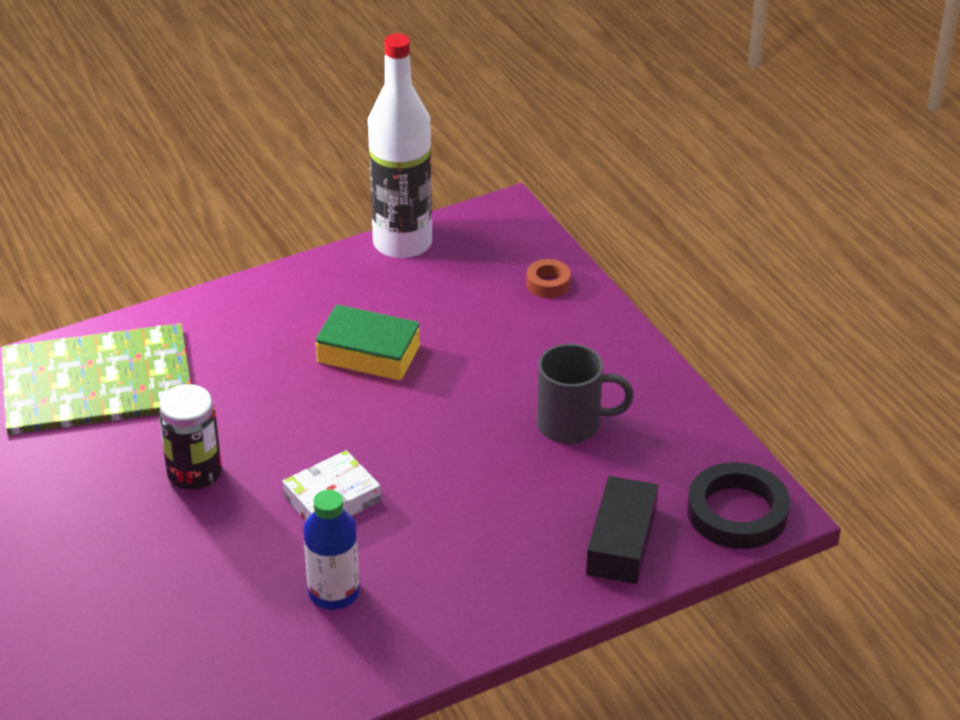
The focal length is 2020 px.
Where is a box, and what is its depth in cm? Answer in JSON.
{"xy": [333, 477], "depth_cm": 224.2}
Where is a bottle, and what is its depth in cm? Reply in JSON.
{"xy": [400, 160], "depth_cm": 248.0}
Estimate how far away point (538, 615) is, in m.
2.125
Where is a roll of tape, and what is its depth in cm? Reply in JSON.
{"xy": [734, 529], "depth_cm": 218.7}
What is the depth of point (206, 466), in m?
2.240
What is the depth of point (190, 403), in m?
2.206
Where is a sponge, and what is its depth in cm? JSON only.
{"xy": [368, 342], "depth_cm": 239.7}
